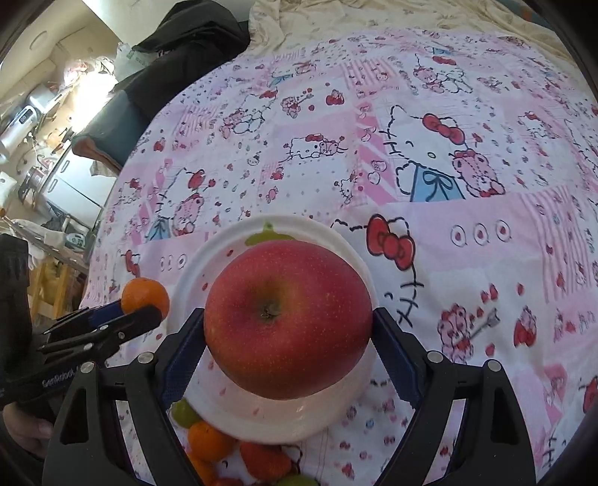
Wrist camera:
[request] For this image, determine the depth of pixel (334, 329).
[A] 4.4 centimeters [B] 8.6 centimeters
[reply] B
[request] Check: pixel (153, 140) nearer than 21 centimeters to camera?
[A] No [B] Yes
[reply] A
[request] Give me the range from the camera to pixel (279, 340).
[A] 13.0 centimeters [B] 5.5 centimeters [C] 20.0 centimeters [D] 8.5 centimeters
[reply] D
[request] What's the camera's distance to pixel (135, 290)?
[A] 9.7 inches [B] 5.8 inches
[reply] B
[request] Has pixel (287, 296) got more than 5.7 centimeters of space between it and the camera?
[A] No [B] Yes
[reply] B
